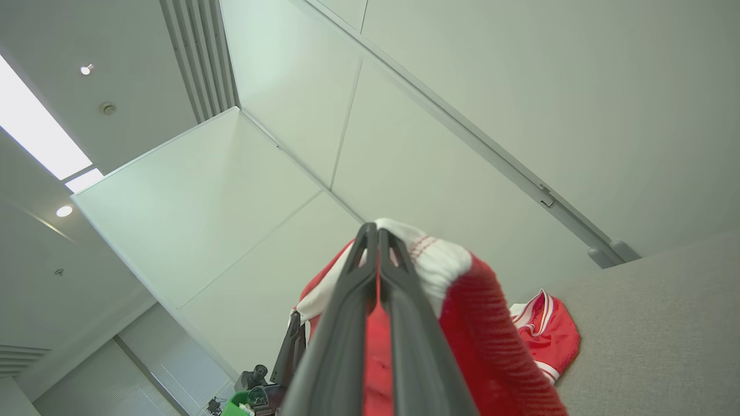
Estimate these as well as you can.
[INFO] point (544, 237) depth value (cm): 86.8
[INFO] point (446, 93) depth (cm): 78.4
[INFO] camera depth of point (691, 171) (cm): 54.4
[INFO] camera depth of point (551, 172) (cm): 74.1
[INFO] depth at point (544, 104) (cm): 65.1
